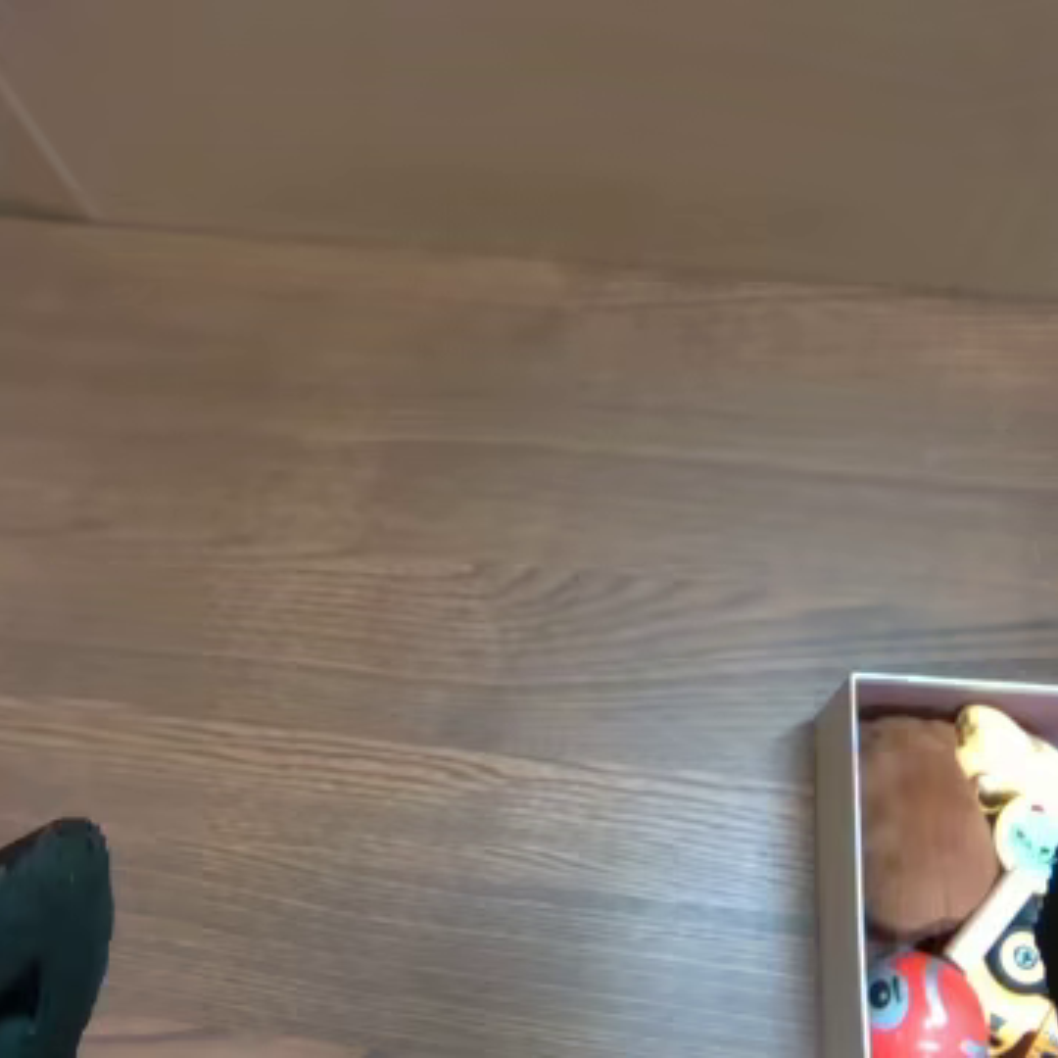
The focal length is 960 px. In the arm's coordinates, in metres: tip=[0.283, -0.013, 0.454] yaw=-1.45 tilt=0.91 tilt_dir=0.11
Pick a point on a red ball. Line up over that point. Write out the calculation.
Red ball: at (921, 1000)
Spot straight below the gripper: (569, 970)
Error right in the image ≈ 0.159 m
Error up in the image ≈ -0.014 m
Image right, in the arm's axes = (cos(yaw), sin(yaw)) = (cos(-1.45), sin(-1.45)) = (0.121, -0.993)
Image up, in the arm's axes = (-sin(yaw), cos(yaw)) = (0.993, 0.121)
Move = error right × image right + error up × image up = 0.159 × (0.121, -0.993) + (-0.014) × (0.993, 0.121) = (0.005, -0.160) m
Target = tip + move = (0.283, -0.013) + (0.005, -0.160) = (0.288, -0.173) m
Distance to move = √(0.005² + (-0.160)²) = 0.160 m
Lined up before the move (within 0.02 m)? 0.160 ≥ 0.02, so no
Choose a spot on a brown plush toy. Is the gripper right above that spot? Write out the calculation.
Brown plush toy: at (927, 850)
Spot straight below the gripper: (569, 970)
Error right in the image ≈ 0.176 m
Error up in the image ≈ 0.052 m
Image right, in the arm's axes = (cos(yaw), sin(yaw)) = (cos(-1.45), sin(-1.45)) = (0.121, -0.993)
Image up, in the arm's axes = (-sin(yaw), cos(yaw)) = (0.993, 0.121)
Move = error right × image right + error up × image up = 0.176 × (0.121, -0.993) + 0.052 × (0.993, 0.121) = (0.073, -0.168) m
Target = tip + move = (0.283, -0.013) + (0.073, -0.168) = (0.356, -0.181) m
Distance to move = √(0.073² + (-0.168)²) = 0.183 m
Lined up (within 0.02 m)? 0.183 ≥ 0.02, so no
